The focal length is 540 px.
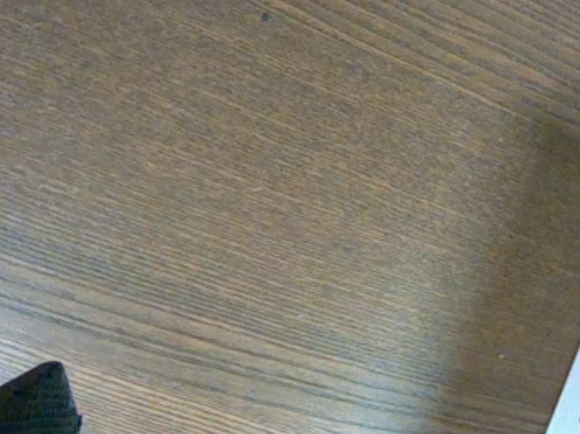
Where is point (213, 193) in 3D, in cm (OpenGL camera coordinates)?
(-3.3, 1.0, -24.1)

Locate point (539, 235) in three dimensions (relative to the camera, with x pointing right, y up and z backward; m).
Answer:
(0.118, -0.009, -0.244)

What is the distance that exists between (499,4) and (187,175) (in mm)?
162

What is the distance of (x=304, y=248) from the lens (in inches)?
9.58

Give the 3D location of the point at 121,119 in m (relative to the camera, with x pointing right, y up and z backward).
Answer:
(-0.072, 0.042, -0.238)

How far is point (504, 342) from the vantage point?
248mm

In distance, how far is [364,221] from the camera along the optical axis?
9.56 inches

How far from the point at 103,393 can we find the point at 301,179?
130 millimetres

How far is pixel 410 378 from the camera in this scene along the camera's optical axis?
9.81 inches

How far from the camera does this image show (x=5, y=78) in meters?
0.236

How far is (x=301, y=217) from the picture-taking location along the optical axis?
0.242 metres

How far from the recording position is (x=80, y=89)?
0.237m

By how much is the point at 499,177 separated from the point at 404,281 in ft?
0.216

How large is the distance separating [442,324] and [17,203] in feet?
0.644

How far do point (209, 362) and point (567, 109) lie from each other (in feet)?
0.665

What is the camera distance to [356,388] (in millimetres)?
249

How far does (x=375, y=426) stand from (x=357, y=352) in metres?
0.037

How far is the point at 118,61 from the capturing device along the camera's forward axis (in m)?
0.236
